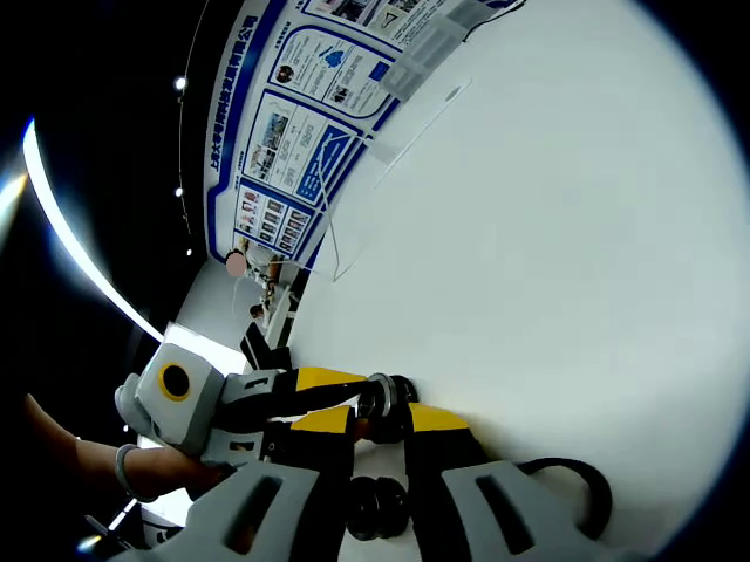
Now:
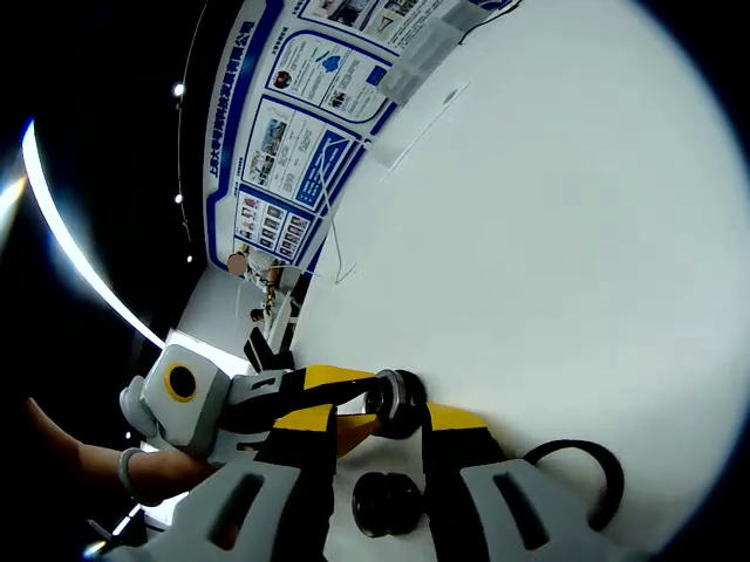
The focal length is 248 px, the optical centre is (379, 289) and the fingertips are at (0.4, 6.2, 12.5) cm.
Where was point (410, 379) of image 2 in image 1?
[402, 384]
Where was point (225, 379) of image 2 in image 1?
[219, 378]
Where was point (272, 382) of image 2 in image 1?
[265, 381]
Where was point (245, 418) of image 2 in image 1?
[238, 417]
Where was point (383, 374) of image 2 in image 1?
[375, 377]
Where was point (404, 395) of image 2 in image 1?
[395, 400]
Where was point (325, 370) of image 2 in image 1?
[316, 372]
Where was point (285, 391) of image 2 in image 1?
[277, 392]
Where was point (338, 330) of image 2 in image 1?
[333, 330]
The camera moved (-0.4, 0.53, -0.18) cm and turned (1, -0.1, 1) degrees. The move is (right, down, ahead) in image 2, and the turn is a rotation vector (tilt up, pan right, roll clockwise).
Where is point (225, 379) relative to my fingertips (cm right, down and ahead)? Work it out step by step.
In image 1: (219, 378)
Lens distortion: too large to triangulate
Depth by eye ≈ 15.4 cm
Right of the camera ≈ -11.7 cm
Down from the camera ≈ 6.9 cm
Offset = (right, down, depth) - fingertips = (-11.7, 6.9, 15.4) - (0.4, 6.2, 12.5) = (-12.1, 0.7, 2.9) cm
Would closing now pinch that exact spot? no
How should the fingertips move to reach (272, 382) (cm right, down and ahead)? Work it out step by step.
In image 1: (265, 381)
Lens distortion: too large to triangulate
Depth by eye ≈ 15.9 cm
Right of the camera ≈ -7.8 cm
Down from the camera ≈ 6.7 cm
Offset = (right, down, depth) - fingertips = (-7.8, 6.7, 15.9) - (0.4, 6.2, 12.5) = (-8.2, 0.5, 3.4) cm
Would closing now pinch that exact spot? no
